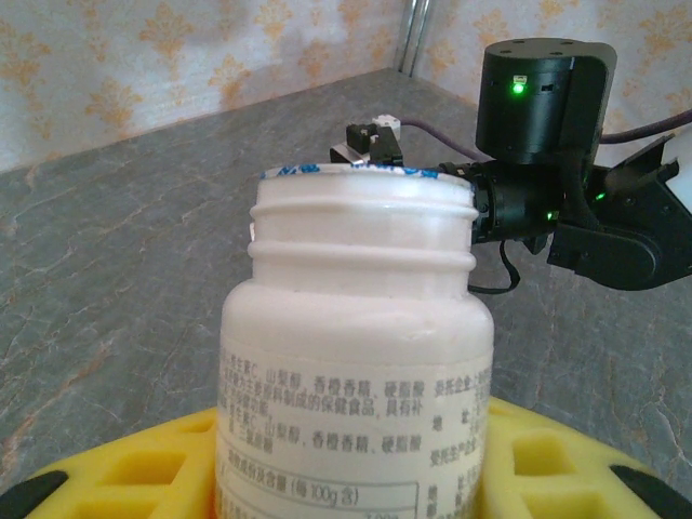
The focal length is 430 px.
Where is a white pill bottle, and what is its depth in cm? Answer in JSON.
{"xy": [354, 383], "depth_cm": 5.4}
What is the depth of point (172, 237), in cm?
37.2
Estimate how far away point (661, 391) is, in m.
0.32
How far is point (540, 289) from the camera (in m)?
0.39
